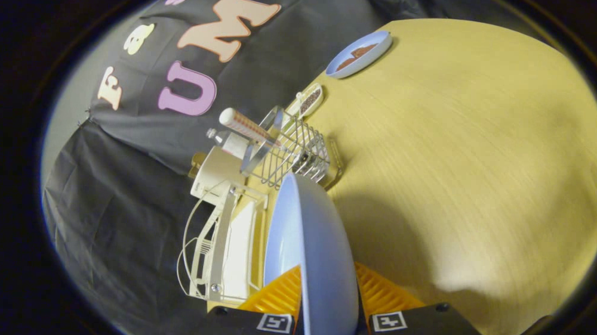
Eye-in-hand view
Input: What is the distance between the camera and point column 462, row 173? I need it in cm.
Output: 11.3 cm.
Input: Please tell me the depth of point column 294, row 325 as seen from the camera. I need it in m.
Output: 0.054 m.
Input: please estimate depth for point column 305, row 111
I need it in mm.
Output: 431 mm.
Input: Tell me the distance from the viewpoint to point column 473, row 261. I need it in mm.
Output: 73 mm.
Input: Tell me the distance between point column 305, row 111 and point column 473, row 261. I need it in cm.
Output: 43.0 cm.
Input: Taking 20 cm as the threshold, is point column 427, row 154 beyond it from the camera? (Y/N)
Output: N.
